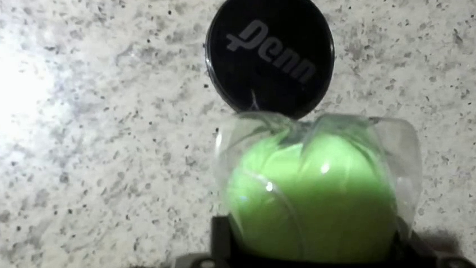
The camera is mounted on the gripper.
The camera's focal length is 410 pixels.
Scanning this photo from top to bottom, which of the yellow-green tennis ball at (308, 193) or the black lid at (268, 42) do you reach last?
the yellow-green tennis ball
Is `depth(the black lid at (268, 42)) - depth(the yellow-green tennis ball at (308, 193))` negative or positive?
positive
